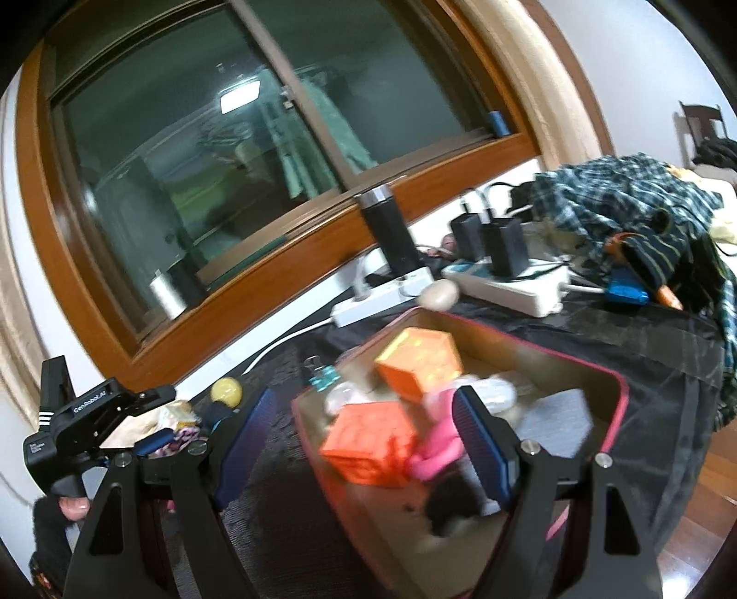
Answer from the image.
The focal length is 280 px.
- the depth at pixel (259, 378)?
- Somewhere near 48.5 cm.
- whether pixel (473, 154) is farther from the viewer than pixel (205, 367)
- Yep
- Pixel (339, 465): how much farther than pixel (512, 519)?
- About 15.7 cm further away.
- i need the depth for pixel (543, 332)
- It's about 25.5 cm away.
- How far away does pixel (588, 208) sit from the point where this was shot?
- It's about 31.1 cm away.
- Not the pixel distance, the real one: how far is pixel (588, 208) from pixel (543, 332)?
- Straight line: 24.8 cm.
